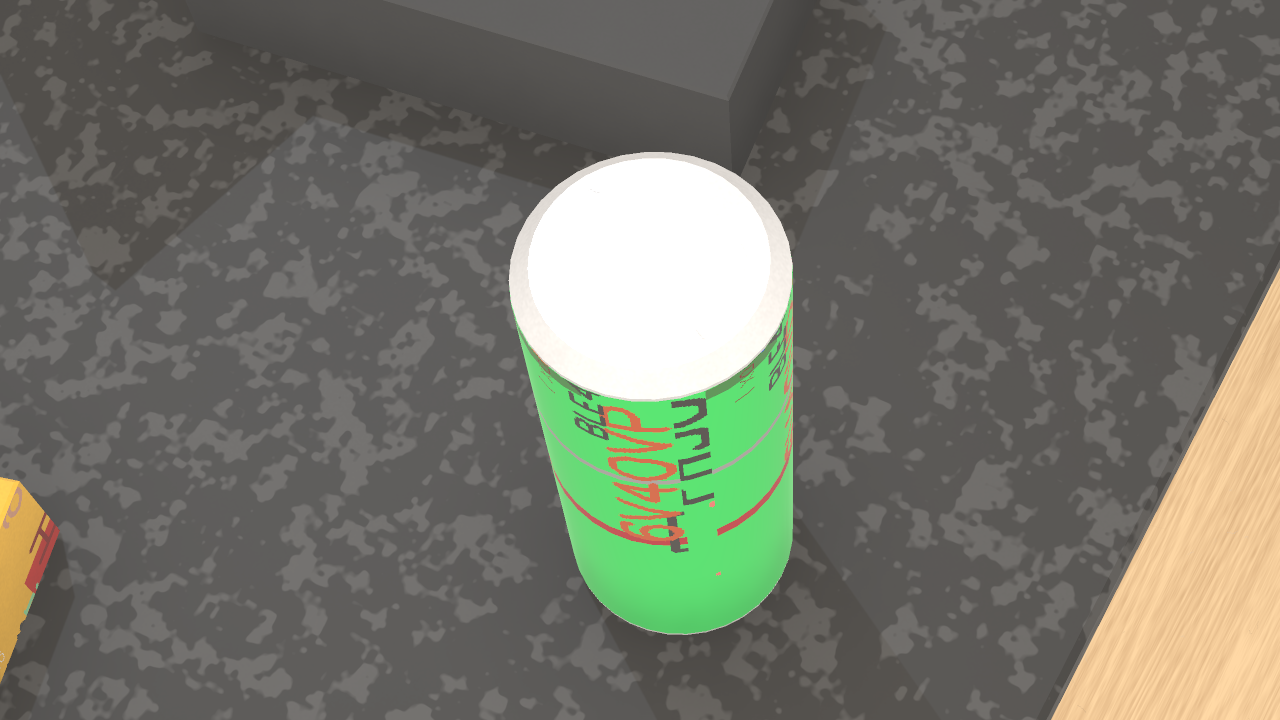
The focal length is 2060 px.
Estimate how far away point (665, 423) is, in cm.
38.2
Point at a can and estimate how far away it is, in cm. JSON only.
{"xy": [664, 383], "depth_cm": 37.2}
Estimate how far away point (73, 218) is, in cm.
55.4
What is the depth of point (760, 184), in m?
0.544
